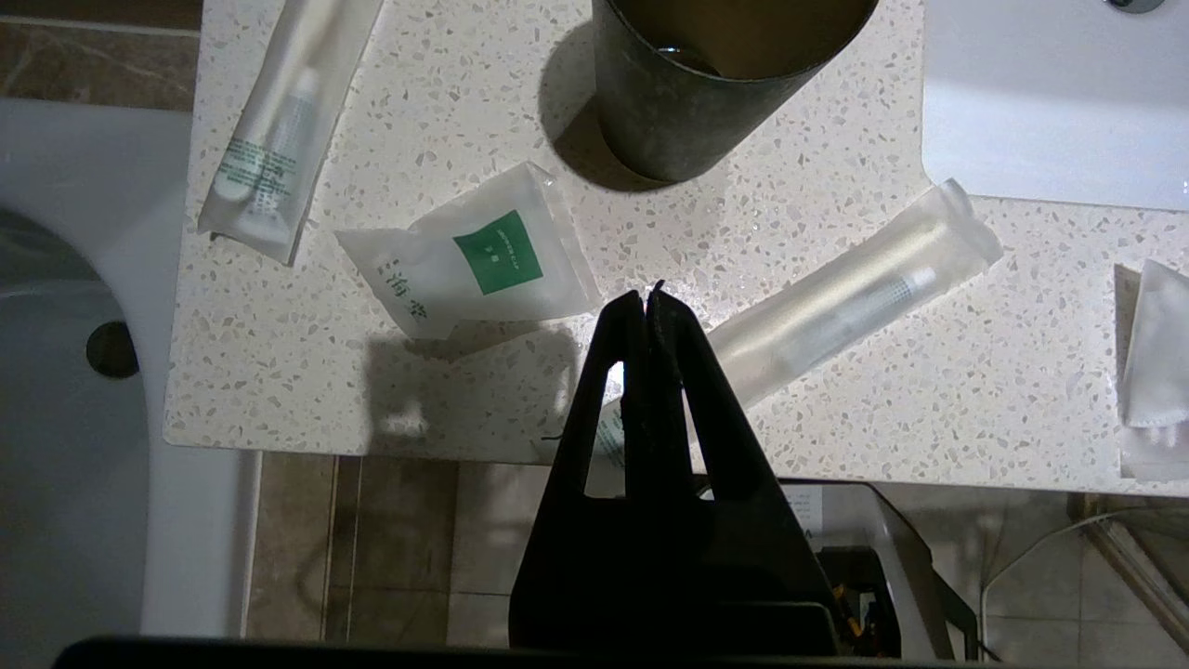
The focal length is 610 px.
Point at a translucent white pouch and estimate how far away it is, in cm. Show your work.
Pixel: (485, 263)
Endpoints: (381, 301), (573, 230)
Size in the image = √((573 − 381)² + (301 − 230)²) = 205 px
Real size ≈ 8.2 cm
Distance = focal length × real size ÷ size in the image = 610 × 8.2 ÷ 205 = 24.4 cm
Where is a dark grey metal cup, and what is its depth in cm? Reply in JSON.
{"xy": [671, 105], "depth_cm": 16.9}
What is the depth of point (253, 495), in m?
0.494
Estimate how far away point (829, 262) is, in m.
0.260
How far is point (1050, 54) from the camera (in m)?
0.422
